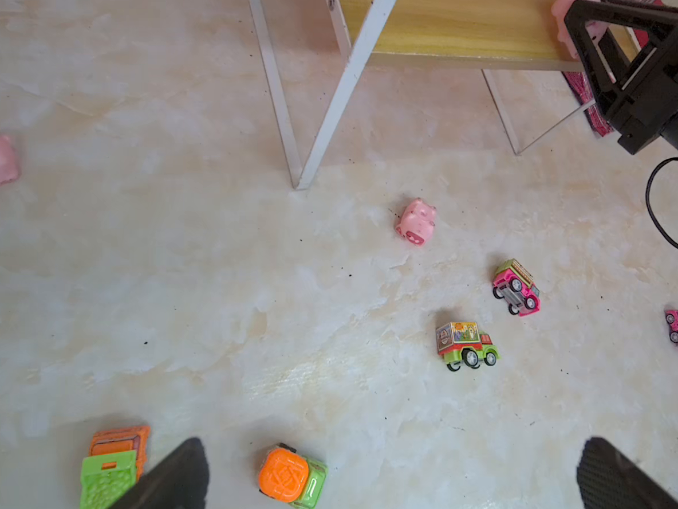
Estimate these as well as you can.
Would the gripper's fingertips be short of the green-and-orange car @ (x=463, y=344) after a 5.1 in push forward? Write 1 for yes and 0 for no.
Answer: 1
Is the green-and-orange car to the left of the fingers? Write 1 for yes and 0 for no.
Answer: 0
